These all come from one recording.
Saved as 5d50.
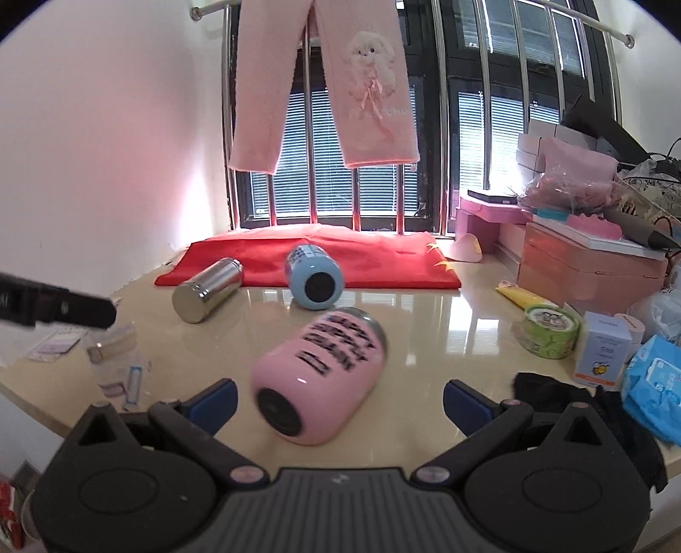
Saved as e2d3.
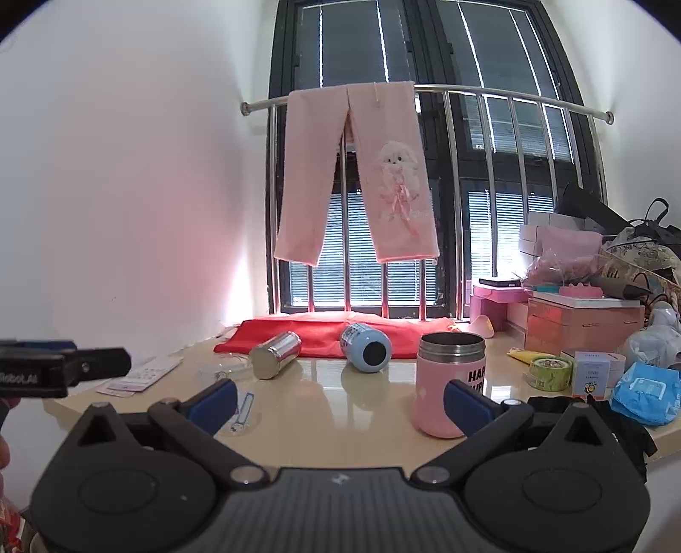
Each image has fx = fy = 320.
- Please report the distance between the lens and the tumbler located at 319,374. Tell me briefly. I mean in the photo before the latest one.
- Somewhere near 217 millimetres.
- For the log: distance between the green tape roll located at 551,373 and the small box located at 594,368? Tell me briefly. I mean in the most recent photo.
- Estimated: 82 millimetres.
